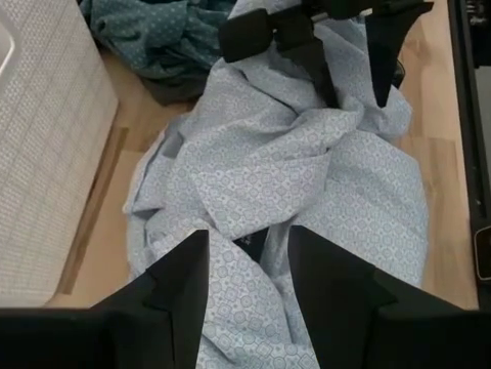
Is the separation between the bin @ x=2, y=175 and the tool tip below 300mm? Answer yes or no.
yes
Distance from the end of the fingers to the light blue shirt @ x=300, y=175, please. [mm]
The gap is 161mm.
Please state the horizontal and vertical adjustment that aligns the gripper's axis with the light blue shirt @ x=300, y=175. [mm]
Move the gripper 52mm to the right and 25mm down.
